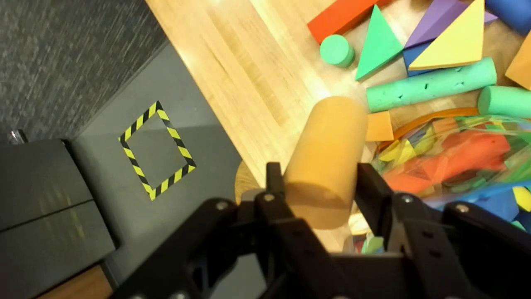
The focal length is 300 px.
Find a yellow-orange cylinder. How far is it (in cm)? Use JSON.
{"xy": [332, 140], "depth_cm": 16.1}
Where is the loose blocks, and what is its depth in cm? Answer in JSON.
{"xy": [456, 48], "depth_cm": 35.5}
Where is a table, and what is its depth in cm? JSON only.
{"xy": [249, 79], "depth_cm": 55.1}
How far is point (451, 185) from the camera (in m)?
0.340
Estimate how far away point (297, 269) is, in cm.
7.9
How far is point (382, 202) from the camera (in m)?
0.132
